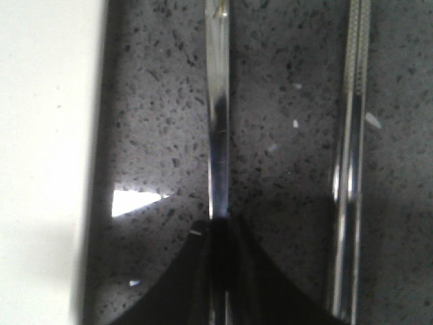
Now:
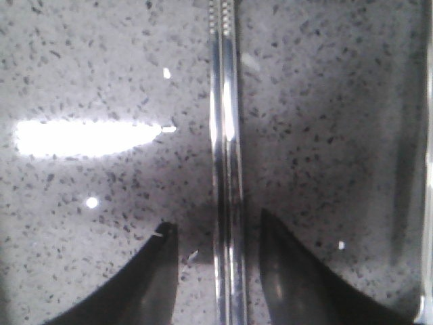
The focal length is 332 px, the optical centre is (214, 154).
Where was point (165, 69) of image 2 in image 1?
[294, 121]
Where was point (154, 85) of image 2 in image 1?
[283, 133]
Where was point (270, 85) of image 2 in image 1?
[390, 143]
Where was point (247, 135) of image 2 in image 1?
[364, 186]
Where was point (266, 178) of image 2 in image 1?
[379, 231]
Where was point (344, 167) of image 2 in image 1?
out of view
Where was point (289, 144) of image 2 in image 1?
[403, 199]
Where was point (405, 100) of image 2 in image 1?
out of view
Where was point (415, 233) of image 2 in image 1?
out of view
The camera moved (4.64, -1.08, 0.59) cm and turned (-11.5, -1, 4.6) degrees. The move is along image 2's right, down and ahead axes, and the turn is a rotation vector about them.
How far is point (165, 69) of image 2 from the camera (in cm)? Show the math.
Same point in image 1: (294, 121)
Lens distortion: small
Corrected for the turn = (294, 121) rotated by (11.5, 1, -4.6) degrees = (298, 44)
Parallax in x = 298 - 165 = 133 px
Pixels from centre = 298 - 214 = 84 px
Depth = (focal length × move right - pixels from centre × move ahead) / parallax = (332 × 4.64 - 84 × 0.59) / 133 = (1540.48 - 49.56) / 133 = 1490.92 / 133 = 11.2 cm
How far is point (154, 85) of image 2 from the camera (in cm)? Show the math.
Same point in image 1: (283, 133)
Lens distortion: small
Corrected for the turn = (283, 133) rotated by (11.5, 1, -4.6) degrees = (287, 58)
Parallax in x = 287 - 154 = 133 px
Pixels from centre = 287 - 214 = 73 px
Depth = (focal length × move right - pixels from centre × move ahead) / parallax = (332 × 4.64 - 73 × 0.59) / 133 = (1540.48 - 43.07) / 133 = 1497.41 / 133 = 11.3 cm
